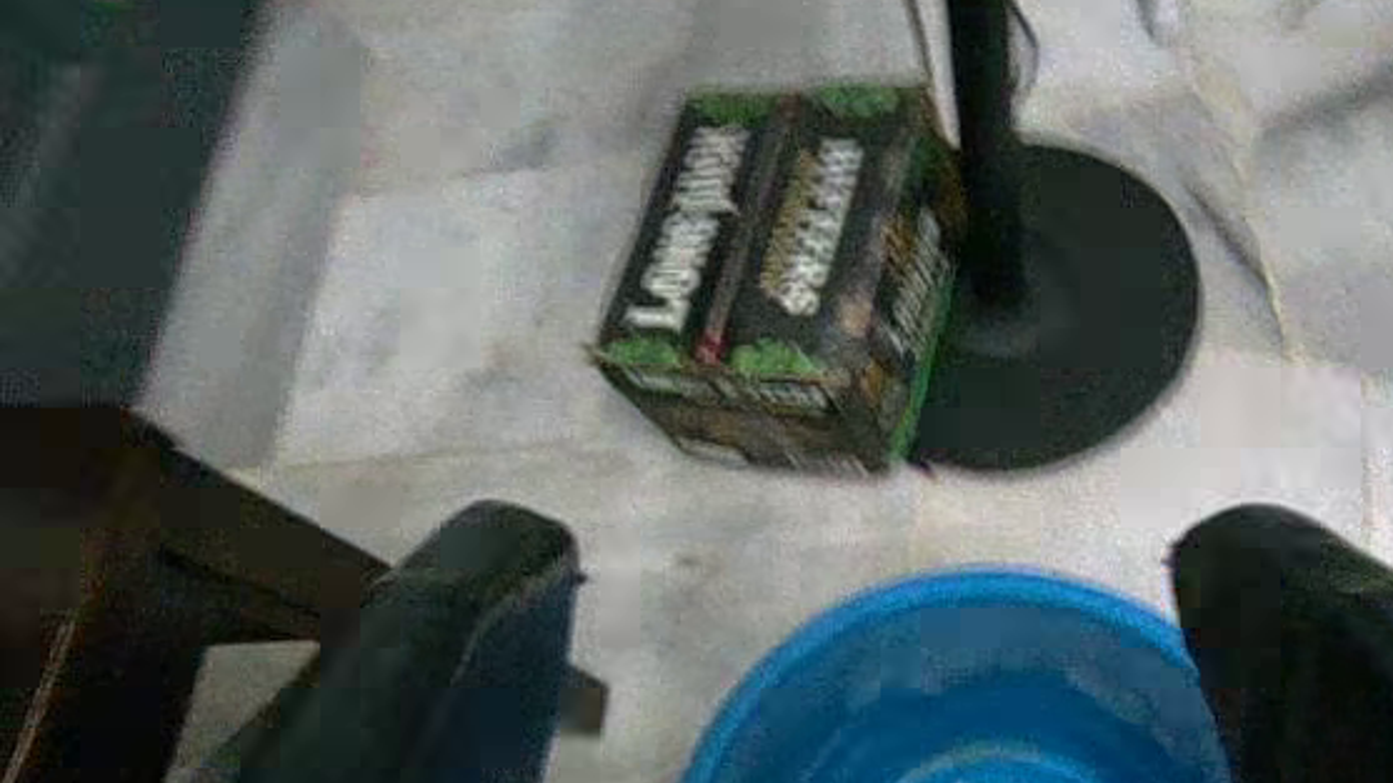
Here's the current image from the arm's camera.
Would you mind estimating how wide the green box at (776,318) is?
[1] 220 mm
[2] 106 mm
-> 1
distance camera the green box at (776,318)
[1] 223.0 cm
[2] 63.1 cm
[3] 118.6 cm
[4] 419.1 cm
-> 2
